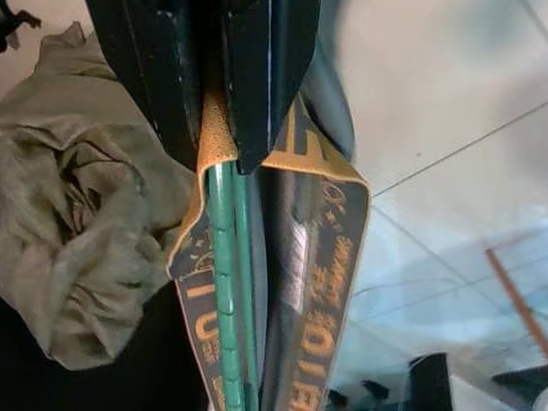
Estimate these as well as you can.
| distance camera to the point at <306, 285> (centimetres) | 16.1 |
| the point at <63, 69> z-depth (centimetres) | 90.8 |
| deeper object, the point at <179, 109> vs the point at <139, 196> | point at <139, 196> |
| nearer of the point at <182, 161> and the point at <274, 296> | point at <182, 161> |
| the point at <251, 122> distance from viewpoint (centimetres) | 7.8 |
